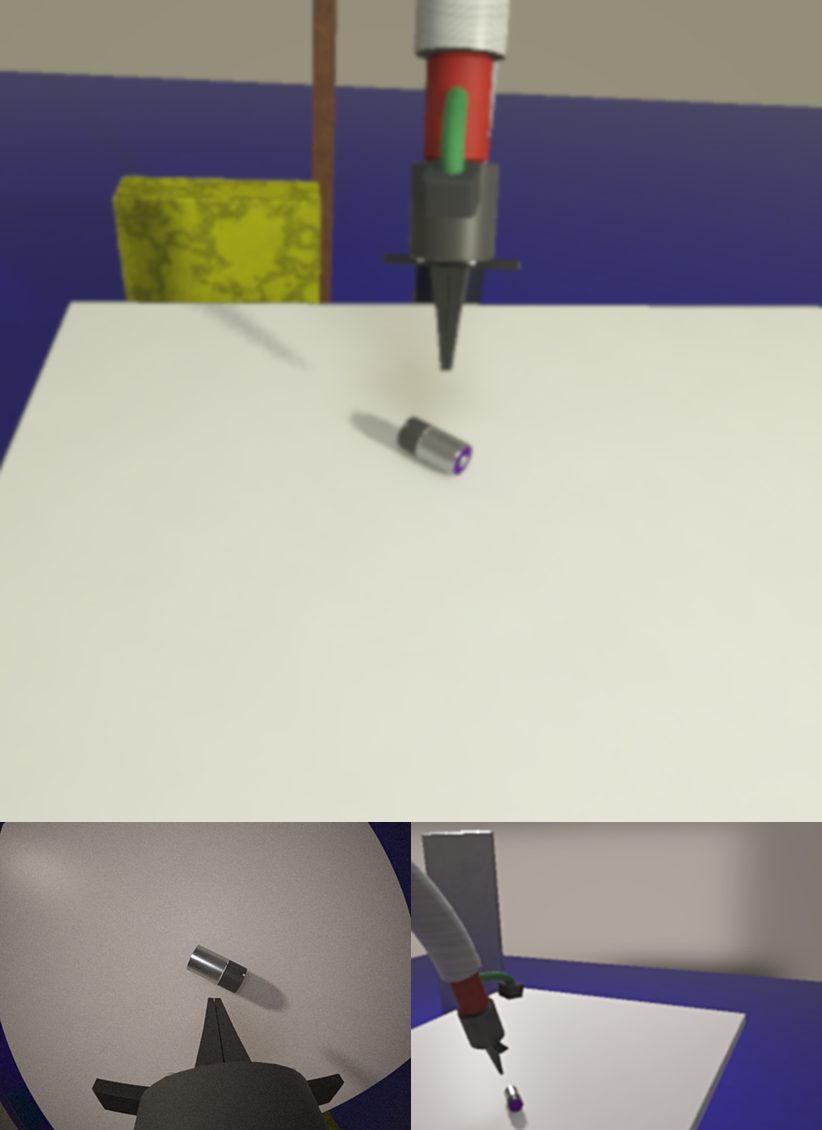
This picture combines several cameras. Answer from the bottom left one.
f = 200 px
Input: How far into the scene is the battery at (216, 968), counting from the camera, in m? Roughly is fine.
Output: 0.17 meters
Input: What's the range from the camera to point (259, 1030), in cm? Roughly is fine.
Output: 19 centimeters
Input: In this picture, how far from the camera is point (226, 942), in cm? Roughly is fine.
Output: 19 centimeters
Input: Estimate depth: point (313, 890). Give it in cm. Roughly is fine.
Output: 18 centimeters
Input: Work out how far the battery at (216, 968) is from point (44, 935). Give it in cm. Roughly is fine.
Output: 25 centimeters
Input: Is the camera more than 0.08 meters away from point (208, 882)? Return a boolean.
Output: true
